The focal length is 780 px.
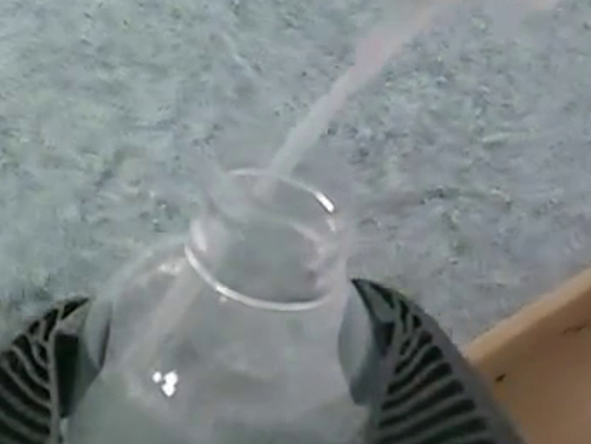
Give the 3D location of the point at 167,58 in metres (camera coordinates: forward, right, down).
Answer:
(0.304, -0.051, -0.065)

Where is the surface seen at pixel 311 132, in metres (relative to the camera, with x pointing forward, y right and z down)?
(0.302, 0.006, -0.035)

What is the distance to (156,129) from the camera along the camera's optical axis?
28.1 centimetres

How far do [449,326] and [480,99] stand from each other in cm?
12.1

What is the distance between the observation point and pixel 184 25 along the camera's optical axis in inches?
12.52

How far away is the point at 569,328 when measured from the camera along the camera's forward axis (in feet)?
0.867

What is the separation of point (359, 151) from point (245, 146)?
0.151ft

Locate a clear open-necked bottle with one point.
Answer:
(226, 425)

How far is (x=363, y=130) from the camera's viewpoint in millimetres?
311

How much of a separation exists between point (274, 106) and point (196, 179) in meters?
0.051

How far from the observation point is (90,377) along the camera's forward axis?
113mm

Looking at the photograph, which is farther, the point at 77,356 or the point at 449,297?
the point at 449,297

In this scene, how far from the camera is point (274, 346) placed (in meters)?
0.129

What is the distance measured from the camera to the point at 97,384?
0.377 ft

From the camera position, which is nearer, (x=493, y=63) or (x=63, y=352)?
(x=63, y=352)

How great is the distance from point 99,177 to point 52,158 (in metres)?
0.017

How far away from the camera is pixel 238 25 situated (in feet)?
1.074

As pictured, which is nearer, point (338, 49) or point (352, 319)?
point (352, 319)
